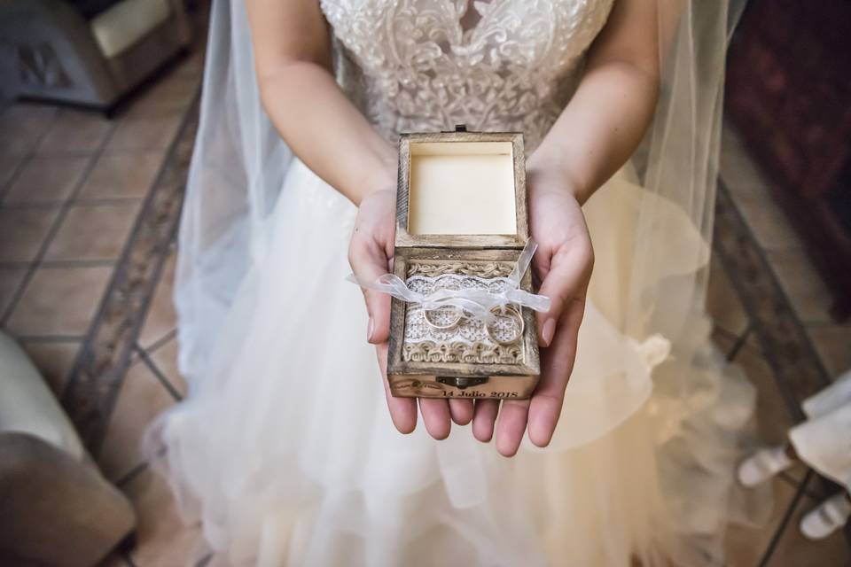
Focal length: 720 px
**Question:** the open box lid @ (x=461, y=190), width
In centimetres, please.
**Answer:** 9.3 centimetres

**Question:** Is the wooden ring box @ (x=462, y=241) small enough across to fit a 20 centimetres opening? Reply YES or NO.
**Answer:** YES

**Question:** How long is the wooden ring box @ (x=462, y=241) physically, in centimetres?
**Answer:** 18.6 centimetres

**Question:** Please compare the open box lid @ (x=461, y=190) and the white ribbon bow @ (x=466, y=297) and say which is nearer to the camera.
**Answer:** The white ribbon bow

